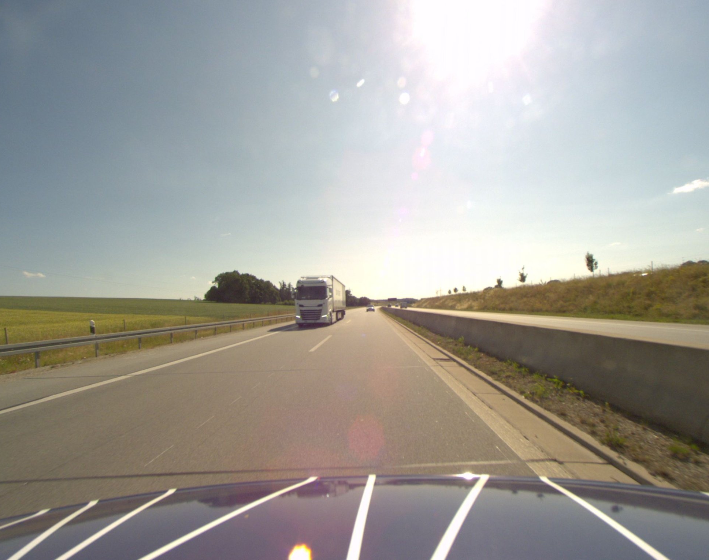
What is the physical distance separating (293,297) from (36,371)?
51.0 feet

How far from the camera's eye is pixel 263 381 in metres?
7.54

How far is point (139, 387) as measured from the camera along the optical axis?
7.45m

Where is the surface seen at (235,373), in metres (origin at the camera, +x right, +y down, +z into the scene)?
(-3.03, 2.41, 8.55)

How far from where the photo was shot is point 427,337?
14728 mm

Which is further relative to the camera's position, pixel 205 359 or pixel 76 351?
pixel 76 351

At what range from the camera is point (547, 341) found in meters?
5.81

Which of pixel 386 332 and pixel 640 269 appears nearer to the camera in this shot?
pixel 386 332

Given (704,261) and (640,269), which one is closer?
(704,261)

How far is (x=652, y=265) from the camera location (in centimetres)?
2693

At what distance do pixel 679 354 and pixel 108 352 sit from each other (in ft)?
66.8

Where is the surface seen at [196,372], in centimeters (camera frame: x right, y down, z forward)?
(-414, 246, 886)

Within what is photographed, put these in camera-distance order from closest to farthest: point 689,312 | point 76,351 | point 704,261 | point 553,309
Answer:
point 76,351, point 689,312, point 704,261, point 553,309

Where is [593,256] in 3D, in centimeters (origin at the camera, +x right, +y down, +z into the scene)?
(3163, -309, 4271)

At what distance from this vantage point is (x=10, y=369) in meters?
11.1

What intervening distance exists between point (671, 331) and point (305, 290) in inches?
867

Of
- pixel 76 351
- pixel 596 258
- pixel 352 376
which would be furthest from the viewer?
pixel 596 258

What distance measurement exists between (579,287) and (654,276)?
8367 millimetres

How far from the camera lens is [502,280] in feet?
240

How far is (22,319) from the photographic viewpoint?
3777 centimetres

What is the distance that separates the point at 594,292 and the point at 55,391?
36.8m

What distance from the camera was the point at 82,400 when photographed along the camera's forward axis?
653 centimetres

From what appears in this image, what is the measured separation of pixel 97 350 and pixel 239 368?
277 inches
